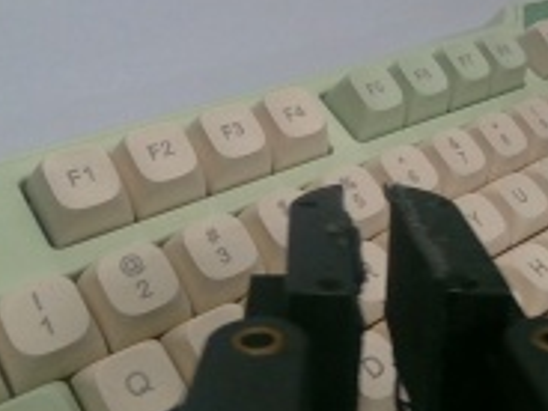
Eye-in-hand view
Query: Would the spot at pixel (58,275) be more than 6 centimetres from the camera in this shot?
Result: Yep.
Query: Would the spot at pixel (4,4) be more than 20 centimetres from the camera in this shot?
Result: Yep.
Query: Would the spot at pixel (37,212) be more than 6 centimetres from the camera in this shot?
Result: Yep.
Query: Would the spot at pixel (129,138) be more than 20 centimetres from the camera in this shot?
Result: Nope.
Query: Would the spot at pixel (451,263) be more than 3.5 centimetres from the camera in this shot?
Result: Yep.
